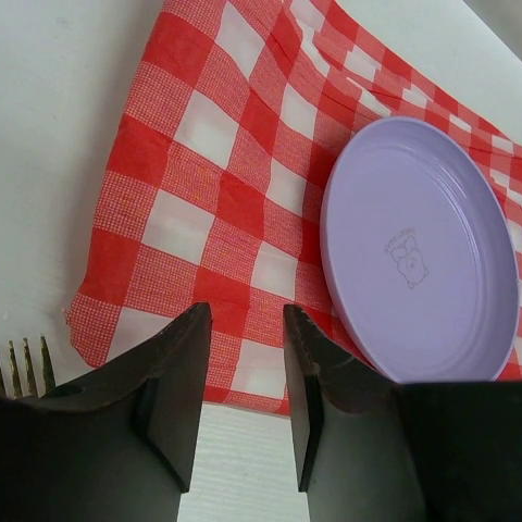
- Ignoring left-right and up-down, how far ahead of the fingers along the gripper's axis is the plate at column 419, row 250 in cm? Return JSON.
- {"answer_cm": 12.7}
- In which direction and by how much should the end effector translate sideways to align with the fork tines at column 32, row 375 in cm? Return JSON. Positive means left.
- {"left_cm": 9.4}
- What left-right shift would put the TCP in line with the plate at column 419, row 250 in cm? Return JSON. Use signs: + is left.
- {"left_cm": -11.8}
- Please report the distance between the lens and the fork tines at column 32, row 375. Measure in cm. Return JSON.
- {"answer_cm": 17.8}
